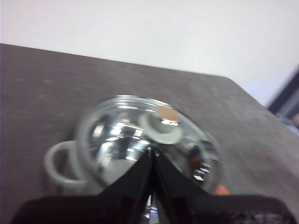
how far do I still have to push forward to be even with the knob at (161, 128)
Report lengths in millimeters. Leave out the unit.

166

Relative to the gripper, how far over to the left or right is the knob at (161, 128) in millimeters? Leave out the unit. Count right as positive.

12

